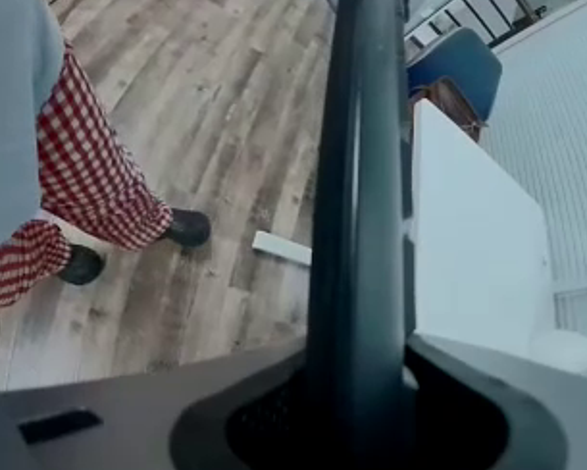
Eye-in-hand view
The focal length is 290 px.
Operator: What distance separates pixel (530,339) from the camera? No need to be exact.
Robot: 48cm
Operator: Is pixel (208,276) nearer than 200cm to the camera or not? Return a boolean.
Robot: True
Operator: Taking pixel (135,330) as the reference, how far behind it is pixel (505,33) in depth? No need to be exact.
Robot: 84cm
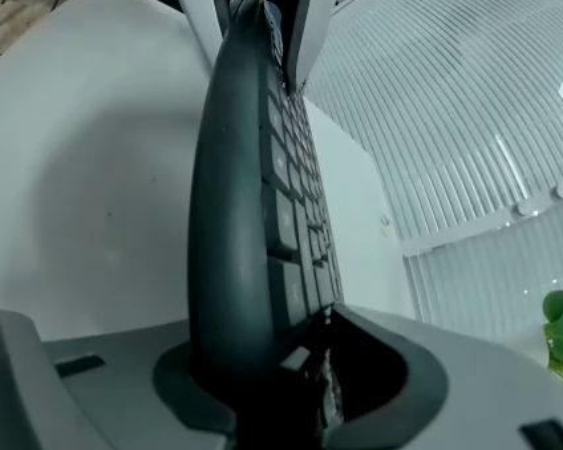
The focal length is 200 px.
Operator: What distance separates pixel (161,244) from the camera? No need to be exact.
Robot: 10cm
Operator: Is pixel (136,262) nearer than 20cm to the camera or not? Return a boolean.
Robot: True
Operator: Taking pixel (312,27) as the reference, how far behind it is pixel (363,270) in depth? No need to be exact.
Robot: 17cm
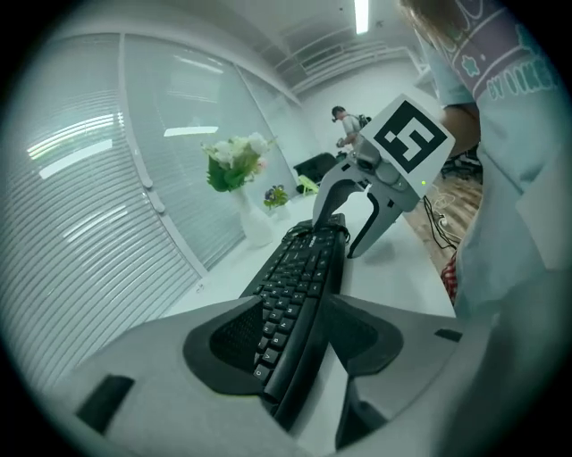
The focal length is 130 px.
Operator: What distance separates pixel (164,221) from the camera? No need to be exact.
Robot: 36cm
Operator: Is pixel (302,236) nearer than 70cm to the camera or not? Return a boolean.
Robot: True
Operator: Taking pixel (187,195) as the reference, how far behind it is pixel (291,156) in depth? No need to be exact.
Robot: 88cm
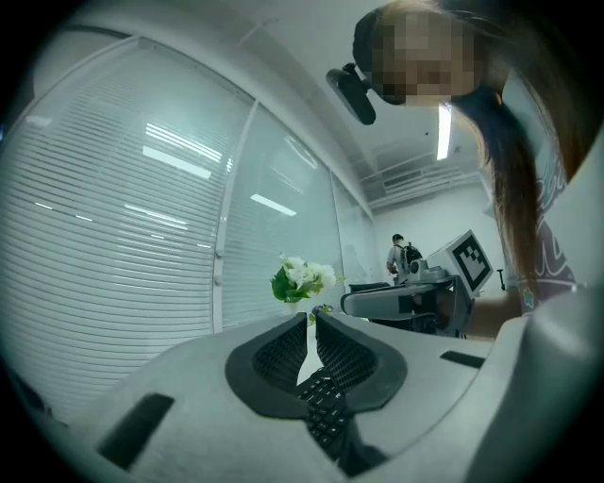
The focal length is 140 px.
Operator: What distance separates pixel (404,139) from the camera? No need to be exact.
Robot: 225cm
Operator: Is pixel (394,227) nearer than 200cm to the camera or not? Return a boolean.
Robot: False
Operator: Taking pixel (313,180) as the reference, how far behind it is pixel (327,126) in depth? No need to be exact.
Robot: 91cm
